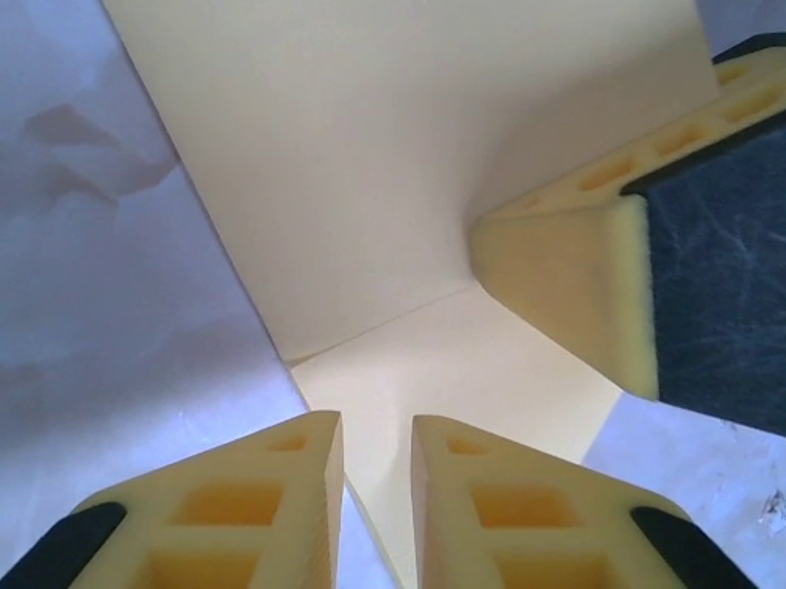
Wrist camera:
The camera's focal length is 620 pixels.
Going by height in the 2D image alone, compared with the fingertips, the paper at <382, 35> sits higher.
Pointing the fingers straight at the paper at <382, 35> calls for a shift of 0cm to the right and 5cm up.
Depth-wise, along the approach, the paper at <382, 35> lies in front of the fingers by 6cm.
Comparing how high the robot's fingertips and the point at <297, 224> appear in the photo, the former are lower.
